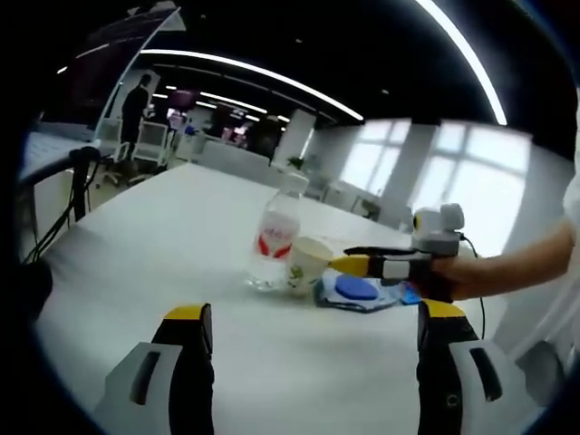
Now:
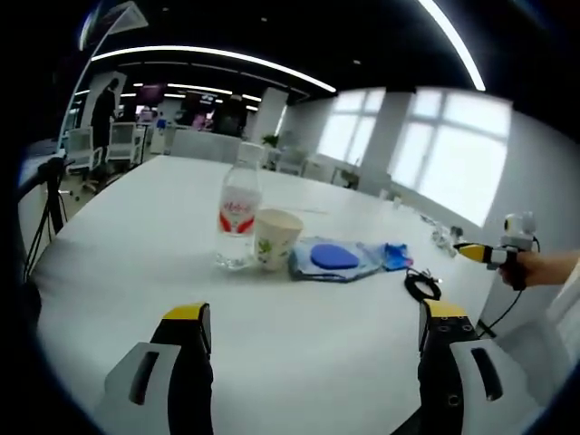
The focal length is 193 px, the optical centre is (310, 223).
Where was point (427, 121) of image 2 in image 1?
[449, 155]
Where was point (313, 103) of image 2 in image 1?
[339, 129]
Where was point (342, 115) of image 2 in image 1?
[367, 144]
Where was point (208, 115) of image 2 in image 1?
[238, 130]
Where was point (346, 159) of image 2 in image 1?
[368, 189]
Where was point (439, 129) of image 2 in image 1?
[460, 163]
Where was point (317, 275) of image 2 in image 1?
[340, 303]
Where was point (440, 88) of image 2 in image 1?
[464, 122]
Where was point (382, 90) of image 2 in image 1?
[408, 121]
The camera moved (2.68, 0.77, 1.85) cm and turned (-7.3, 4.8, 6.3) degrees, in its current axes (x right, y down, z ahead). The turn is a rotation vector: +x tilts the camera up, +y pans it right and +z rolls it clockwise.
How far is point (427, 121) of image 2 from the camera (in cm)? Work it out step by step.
In image 1: (449, 155)
Lens distortion: too large to triangulate
Depth ≈ 217.5 cm
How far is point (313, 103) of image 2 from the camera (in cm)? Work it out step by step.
In image 1: (339, 129)
Lens distortion: too large to triangulate
Depth ≈ 488.6 cm
